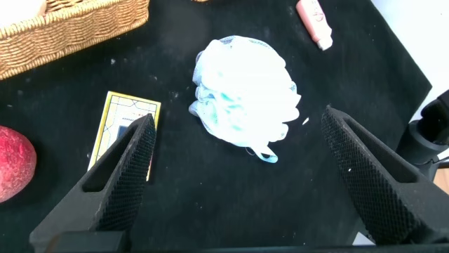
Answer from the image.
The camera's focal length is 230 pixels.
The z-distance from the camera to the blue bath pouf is 25.5 centimetres.
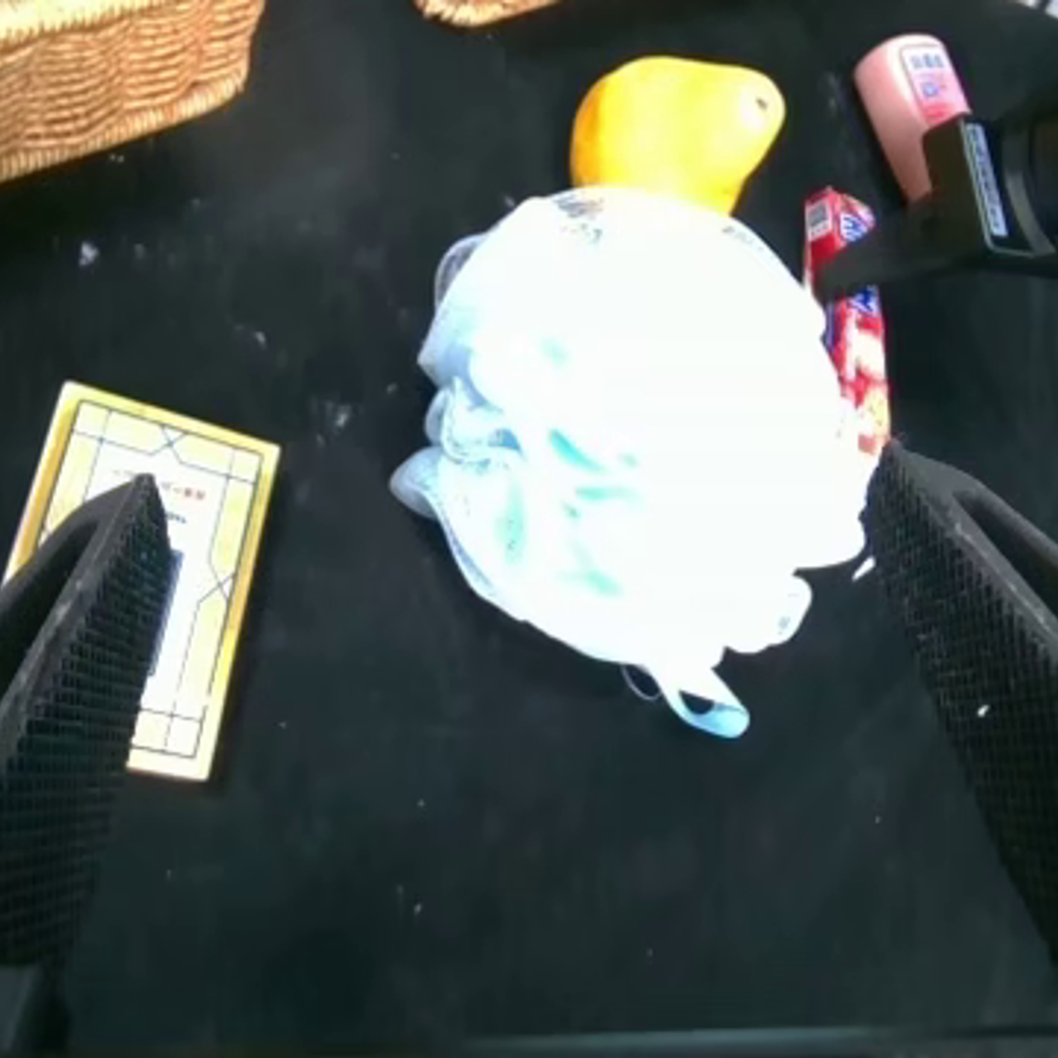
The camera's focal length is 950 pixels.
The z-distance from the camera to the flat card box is 26.4 centimetres.
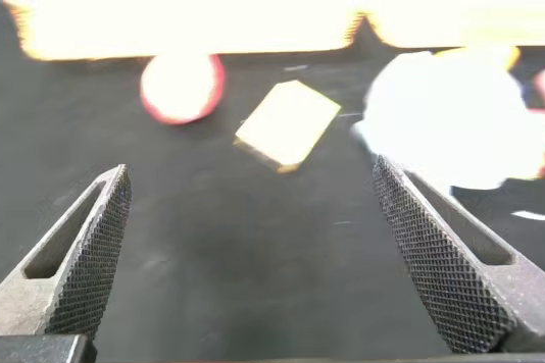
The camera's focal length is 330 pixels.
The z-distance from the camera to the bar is 37.7 centimetres.
